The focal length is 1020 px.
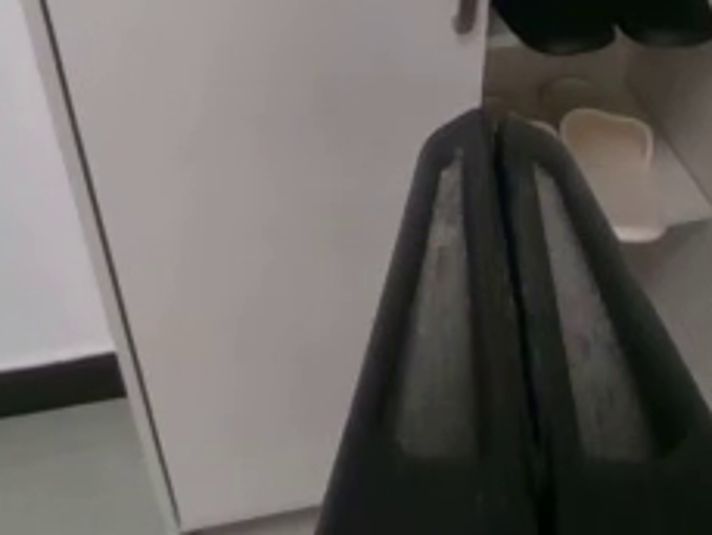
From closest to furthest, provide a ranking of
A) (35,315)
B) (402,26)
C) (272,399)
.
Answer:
(402,26) < (272,399) < (35,315)

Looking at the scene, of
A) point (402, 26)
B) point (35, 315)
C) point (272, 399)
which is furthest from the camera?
point (35, 315)

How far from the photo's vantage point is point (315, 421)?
755 millimetres

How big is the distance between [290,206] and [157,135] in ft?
0.31

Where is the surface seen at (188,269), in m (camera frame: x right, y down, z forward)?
(-0.097, 0.000, 0.607)

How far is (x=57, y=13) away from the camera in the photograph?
46.4cm

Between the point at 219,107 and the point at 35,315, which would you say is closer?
the point at 219,107

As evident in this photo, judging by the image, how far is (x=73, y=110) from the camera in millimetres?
506

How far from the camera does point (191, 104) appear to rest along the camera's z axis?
520mm

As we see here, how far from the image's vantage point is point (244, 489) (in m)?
0.80

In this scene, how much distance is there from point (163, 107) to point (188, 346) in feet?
0.63

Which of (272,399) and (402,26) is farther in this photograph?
(272,399)

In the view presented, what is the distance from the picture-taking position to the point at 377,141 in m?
0.57

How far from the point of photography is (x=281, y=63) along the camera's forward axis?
0.52 meters

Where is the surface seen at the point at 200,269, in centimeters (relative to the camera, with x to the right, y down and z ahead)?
(-9.0, 0.0, 60.9)

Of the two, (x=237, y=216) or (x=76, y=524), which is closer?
(x=237, y=216)

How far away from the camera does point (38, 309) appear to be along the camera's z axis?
953 mm

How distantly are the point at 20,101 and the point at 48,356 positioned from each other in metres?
0.30

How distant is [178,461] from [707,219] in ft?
1.45

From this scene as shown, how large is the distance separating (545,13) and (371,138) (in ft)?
0.48

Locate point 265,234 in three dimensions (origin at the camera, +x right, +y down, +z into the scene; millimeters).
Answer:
(-52, -20, 602)

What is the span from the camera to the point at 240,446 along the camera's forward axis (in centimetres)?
75.3

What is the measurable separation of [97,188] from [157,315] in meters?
0.11
